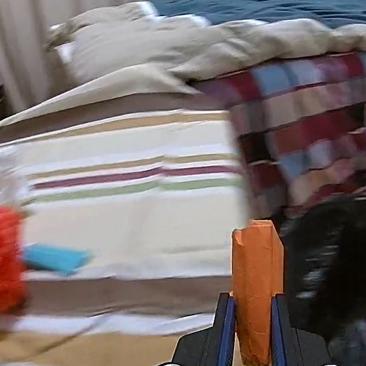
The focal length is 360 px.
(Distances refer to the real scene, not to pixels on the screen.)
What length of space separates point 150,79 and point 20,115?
0.202 meters

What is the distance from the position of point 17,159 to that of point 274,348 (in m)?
0.284

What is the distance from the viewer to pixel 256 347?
0.349 feet

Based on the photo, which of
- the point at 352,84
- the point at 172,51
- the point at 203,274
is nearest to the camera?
the point at 203,274

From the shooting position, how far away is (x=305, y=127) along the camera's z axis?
2.101 ft

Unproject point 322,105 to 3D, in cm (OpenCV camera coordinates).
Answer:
(26.3, -15.4, 63.9)

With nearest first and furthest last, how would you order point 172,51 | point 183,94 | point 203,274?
point 203,274 < point 183,94 < point 172,51

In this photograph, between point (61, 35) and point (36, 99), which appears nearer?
point (61, 35)

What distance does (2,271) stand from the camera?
0.200m

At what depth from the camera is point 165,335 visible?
175mm

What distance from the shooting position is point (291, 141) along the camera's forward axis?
25.23 inches

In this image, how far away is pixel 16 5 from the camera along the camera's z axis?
1678mm

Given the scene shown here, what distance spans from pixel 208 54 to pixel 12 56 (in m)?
1.719

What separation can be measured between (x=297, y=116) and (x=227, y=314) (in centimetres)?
58.1

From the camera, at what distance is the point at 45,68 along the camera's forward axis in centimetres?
192.5

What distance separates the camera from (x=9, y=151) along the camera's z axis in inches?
11.62

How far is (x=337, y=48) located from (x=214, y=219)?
0.556 metres

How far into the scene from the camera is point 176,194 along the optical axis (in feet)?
0.925

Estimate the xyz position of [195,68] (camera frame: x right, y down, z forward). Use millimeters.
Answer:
(14, -176, 532)

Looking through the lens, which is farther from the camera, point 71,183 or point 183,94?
point 183,94

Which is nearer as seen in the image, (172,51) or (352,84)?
(172,51)

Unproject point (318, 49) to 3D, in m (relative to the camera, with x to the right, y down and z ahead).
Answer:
(0.244, -0.259, 0.609)

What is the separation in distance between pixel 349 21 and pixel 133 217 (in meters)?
0.637
